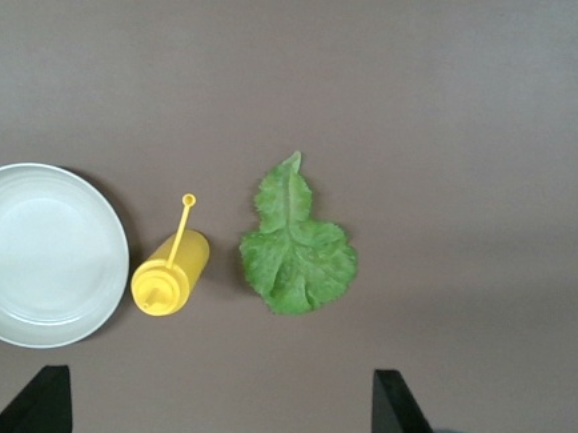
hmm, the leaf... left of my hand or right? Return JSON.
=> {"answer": "right"}
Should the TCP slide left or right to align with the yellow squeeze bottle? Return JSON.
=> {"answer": "left"}
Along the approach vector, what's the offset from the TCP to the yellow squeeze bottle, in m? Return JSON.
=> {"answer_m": 0.237}
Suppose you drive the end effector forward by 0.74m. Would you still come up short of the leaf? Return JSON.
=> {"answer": false}
